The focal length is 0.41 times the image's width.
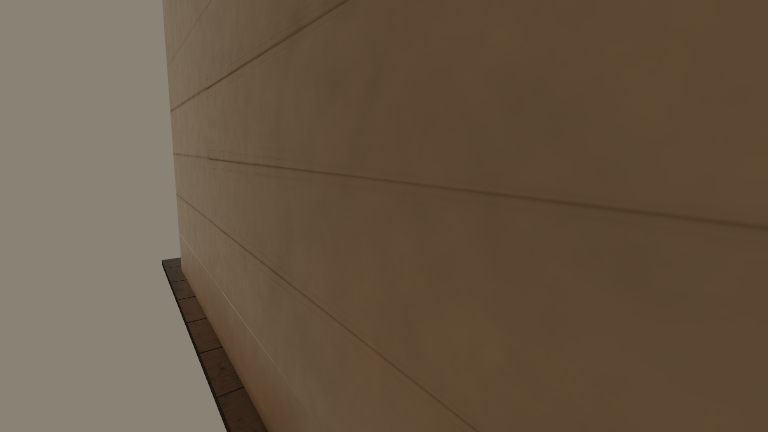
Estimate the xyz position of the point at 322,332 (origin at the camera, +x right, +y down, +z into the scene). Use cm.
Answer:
(-13.8, 26.1, 72.9)

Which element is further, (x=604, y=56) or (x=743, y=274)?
(x=604, y=56)

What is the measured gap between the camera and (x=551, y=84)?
309 mm

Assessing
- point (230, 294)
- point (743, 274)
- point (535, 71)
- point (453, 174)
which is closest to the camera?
point (743, 274)

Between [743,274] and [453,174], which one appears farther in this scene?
[453,174]

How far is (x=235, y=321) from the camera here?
52.95 inches

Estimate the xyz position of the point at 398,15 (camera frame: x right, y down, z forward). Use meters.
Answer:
(0.021, -0.285, 0.462)

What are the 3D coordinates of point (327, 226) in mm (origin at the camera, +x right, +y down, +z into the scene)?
(-117, 22, 672)

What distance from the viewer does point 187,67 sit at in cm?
171.7

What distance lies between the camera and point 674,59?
24.1 centimetres

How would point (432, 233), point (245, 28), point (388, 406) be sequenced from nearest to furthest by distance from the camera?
1. point (432, 233)
2. point (388, 406)
3. point (245, 28)

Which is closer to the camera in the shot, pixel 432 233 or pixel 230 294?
pixel 432 233

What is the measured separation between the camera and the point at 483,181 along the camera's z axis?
376 mm

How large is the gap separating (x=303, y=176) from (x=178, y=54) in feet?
5.788

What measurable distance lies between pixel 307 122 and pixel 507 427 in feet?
2.086

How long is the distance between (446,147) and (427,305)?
22.1 cm

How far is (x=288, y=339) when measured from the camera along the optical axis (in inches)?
35.23

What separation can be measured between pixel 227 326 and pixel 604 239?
1.562 meters

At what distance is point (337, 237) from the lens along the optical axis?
644 millimetres

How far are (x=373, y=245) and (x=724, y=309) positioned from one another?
414 mm

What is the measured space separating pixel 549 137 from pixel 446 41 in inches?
7.23

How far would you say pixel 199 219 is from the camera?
1.797 metres

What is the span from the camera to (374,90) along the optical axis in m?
0.517
